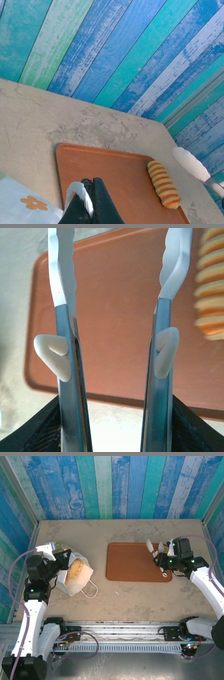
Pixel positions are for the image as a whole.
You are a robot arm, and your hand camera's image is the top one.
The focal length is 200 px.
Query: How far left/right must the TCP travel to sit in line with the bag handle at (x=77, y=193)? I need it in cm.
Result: left by 0.5
